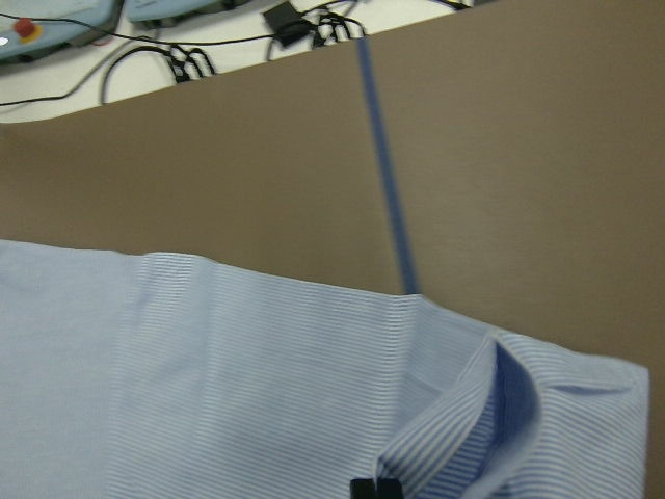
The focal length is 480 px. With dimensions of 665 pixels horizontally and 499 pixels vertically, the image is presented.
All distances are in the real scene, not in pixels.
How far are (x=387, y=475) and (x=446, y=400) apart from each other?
1.41 inches

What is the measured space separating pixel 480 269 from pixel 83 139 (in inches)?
14.52

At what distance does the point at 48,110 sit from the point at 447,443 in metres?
0.702

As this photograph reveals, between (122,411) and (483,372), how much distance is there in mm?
225

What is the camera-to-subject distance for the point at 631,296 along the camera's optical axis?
267 mm

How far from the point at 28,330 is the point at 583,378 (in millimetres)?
359

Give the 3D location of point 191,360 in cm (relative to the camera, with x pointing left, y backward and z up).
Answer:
(9.1, -30.8, -7.2)

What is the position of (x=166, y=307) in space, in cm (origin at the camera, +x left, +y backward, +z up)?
(11.5, -33.1, -4.1)

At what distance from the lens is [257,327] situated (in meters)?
0.309

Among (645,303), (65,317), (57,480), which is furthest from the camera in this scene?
(65,317)

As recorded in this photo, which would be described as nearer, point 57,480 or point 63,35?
point 57,480

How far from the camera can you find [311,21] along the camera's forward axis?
606 mm

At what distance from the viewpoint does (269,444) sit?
0.891 ft

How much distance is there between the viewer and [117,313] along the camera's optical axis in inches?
13.27

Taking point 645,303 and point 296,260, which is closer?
point 645,303

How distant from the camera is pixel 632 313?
0.263m

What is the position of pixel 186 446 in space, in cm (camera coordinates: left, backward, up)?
(8.6, -28.1, -11.6)

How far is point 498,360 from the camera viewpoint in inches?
8.71

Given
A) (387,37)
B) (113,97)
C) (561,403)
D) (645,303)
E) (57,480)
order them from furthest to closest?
(113,97), (387,37), (57,480), (645,303), (561,403)

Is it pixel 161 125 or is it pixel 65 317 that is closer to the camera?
pixel 65 317

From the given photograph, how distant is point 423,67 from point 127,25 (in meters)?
0.533

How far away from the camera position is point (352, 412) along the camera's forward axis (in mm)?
270

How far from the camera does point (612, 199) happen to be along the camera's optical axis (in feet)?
0.977
